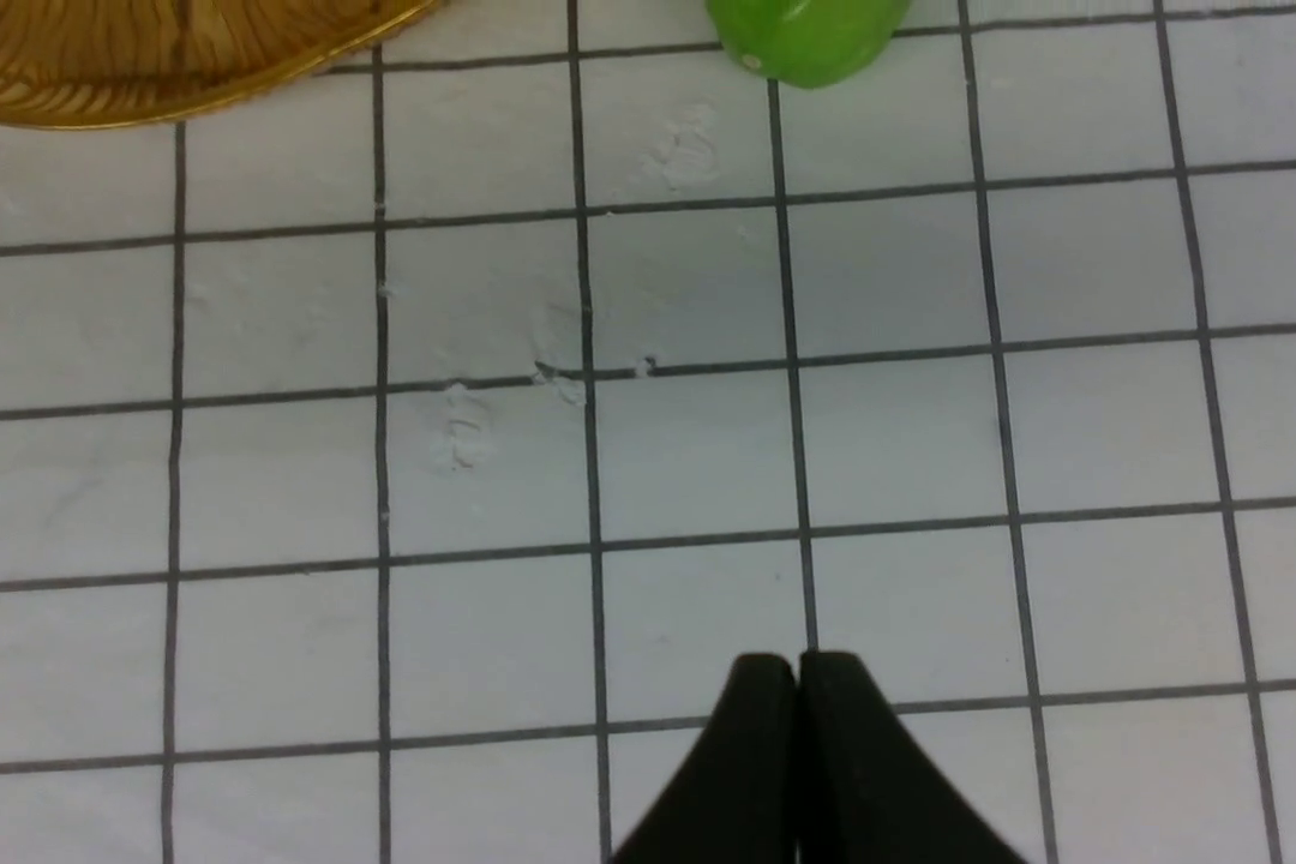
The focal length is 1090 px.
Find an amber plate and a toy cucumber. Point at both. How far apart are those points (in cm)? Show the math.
Amber plate: at (83, 64), depth ~ 26.5 cm
Toy cucumber: at (803, 40), depth ~ 23.7 cm
Offset in the image plane ~ 17.4 cm
Depth offset = 26.5 - 23.7 = 2.8 cm
Distance = sqrt(offset in the image plane**2 + depth offset**2) = sqrt(17.4**2 + 2.8**2) = 17.6 cm
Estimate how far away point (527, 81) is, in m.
0.269
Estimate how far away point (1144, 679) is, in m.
0.248
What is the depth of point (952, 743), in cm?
24.6
